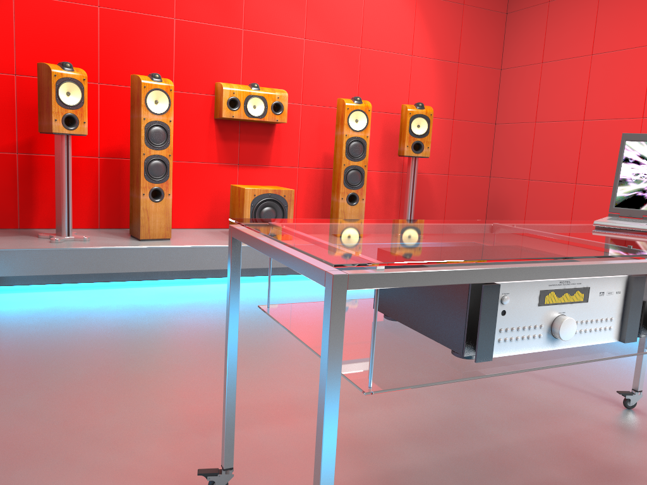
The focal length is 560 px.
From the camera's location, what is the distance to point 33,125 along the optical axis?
3691 mm

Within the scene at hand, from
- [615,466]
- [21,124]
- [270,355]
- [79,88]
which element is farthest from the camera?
[21,124]

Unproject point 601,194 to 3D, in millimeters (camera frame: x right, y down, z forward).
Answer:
(2130, -365, 4287)

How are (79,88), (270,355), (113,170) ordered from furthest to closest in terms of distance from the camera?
(113,170) > (79,88) > (270,355)

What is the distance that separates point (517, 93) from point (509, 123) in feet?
0.90

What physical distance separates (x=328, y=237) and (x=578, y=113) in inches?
160

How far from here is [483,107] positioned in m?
5.23

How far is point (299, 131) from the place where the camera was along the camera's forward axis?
4491 millimetres

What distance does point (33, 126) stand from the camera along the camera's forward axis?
12.1ft

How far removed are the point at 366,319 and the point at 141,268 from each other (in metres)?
2.39

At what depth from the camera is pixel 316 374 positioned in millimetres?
2200

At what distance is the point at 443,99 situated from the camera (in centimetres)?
502

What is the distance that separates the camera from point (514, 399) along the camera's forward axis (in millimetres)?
2071

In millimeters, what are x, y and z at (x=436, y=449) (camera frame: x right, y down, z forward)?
(339, 618, 1675)

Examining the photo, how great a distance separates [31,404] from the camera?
1.81m

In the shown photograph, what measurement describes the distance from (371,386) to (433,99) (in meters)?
4.44

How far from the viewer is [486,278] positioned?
935 millimetres

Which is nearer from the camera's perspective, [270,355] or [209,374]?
[209,374]

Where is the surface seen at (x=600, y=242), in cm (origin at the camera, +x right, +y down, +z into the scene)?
(62, 0, 125)

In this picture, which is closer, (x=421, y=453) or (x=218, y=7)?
(x=421, y=453)

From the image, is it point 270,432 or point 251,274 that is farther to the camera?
point 251,274

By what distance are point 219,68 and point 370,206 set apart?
5.57 feet

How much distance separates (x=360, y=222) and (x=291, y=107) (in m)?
3.25
